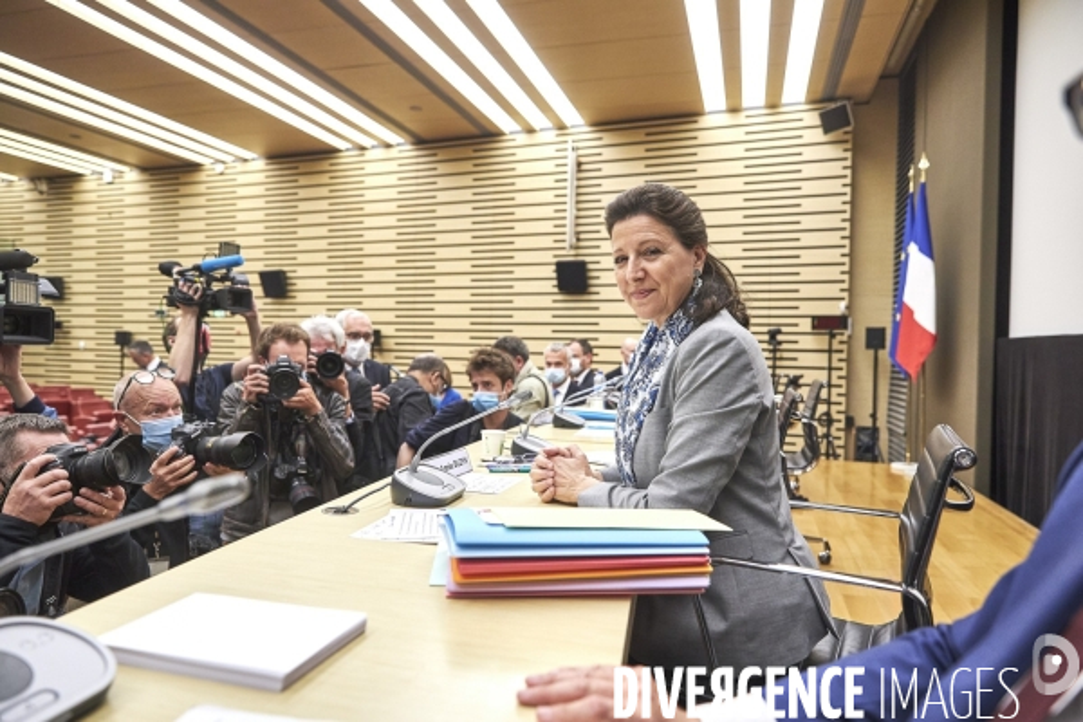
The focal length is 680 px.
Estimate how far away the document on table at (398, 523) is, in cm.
146.1
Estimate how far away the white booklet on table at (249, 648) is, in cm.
85.2
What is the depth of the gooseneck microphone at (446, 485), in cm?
172.7
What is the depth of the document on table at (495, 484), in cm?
198.0
